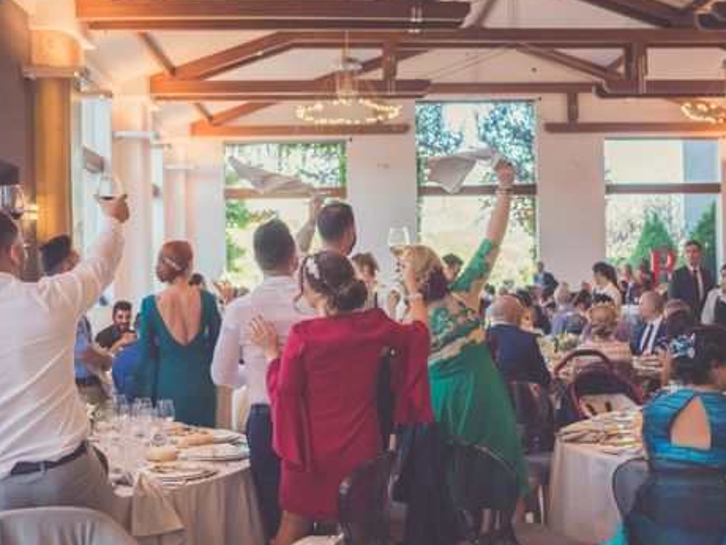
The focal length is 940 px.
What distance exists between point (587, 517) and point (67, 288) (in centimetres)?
226

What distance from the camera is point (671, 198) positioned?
59.1 feet

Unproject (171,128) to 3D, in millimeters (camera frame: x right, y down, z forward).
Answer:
(-3460, -2593, 17104)

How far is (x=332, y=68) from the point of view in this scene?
14163 mm

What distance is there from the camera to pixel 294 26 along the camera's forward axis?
31.9 feet

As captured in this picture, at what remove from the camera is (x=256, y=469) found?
11.3 feet

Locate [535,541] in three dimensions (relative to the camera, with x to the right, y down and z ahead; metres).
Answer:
(0.62, 0.96, 3.33)

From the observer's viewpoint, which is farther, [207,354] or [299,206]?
[299,206]

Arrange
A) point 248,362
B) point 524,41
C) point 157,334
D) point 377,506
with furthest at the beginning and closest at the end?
1. point 524,41
2. point 157,334
3. point 248,362
4. point 377,506

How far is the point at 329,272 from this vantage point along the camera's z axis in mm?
3096

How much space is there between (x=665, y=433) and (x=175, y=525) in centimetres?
159

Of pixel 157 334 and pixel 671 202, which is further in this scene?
pixel 671 202

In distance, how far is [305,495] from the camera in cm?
316

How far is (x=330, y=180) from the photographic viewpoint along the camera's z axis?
58.2ft

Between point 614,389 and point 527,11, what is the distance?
10880mm

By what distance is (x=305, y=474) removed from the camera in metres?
3.15

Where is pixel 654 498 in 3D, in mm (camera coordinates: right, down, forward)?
(883, 685, 2818)

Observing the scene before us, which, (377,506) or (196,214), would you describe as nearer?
(377,506)

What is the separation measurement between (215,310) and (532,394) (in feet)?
5.29

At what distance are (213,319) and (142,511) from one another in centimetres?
157

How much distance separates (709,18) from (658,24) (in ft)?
14.8

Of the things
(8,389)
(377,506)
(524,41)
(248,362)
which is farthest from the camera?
(524,41)

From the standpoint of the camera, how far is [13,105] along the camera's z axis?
27.8 feet
